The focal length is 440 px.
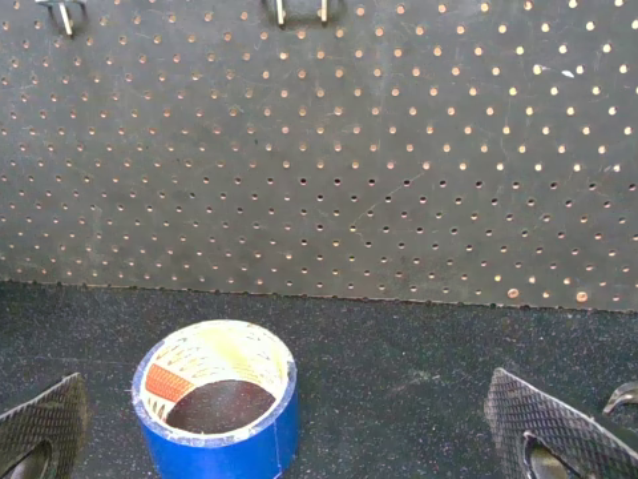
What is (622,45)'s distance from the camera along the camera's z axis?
278 mm

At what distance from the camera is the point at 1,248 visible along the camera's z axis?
0.381m

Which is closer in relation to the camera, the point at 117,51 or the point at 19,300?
the point at 117,51

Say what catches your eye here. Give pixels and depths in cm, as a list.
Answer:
- blue tape roll (218, 397): 28.1 cm

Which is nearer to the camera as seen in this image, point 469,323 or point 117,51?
point 117,51

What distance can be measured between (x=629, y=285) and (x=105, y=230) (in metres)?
0.422

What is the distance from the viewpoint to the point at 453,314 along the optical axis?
35.4cm

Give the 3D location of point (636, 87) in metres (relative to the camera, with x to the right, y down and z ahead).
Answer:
(0.198, -0.095, 0.287)

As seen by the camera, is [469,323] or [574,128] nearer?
[574,128]

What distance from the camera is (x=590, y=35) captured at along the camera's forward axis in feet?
0.907

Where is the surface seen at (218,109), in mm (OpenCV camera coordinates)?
(-73, -94, 314)

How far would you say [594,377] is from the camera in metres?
0.300

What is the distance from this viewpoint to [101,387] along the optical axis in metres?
0.288

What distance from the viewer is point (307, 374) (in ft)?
0.980

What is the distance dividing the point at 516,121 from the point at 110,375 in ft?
1.082

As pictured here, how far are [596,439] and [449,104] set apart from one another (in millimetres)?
263

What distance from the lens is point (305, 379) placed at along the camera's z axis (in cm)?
29.5

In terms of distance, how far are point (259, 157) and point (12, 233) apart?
0.803ft
